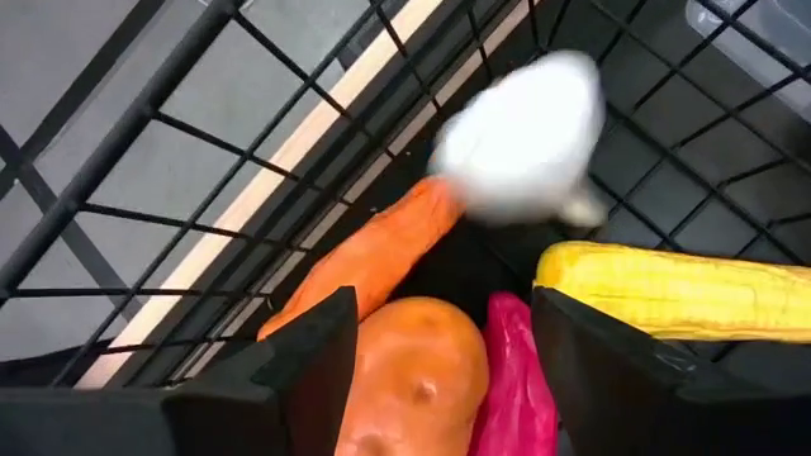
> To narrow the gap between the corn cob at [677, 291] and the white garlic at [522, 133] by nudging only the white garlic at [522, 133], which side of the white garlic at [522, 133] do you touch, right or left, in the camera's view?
left
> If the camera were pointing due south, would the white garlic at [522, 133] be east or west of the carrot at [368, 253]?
west
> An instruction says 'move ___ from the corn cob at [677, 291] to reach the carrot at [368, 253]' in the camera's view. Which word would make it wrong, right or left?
right
